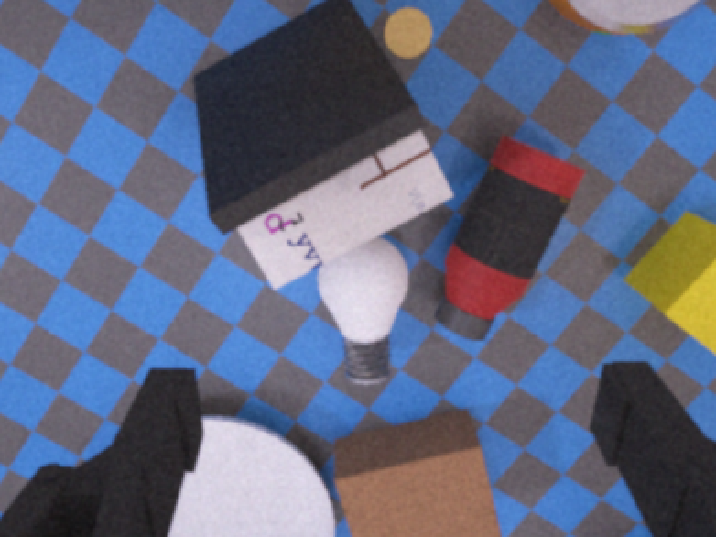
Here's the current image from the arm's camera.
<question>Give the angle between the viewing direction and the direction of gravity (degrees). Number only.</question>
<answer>19</answer>
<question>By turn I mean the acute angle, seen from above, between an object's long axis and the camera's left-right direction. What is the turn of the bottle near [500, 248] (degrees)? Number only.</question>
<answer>68</answer>
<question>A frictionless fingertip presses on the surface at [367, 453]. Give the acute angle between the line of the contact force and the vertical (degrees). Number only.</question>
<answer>90</answer>
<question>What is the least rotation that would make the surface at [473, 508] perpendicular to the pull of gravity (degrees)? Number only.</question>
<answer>0</answer>
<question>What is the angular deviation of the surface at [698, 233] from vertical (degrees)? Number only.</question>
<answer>0</answer>
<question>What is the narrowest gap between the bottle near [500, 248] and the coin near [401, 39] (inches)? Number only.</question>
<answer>2</answer>
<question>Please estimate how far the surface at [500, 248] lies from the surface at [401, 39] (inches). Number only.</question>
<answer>5</answer>
